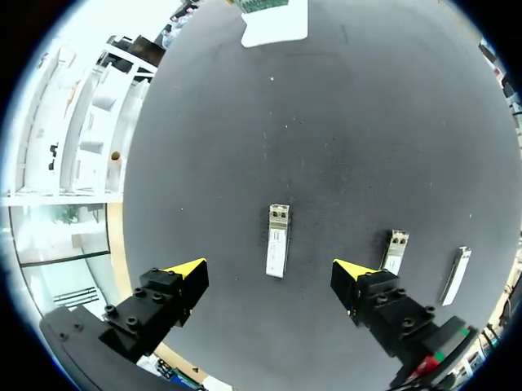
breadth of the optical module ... 1.6 cm.
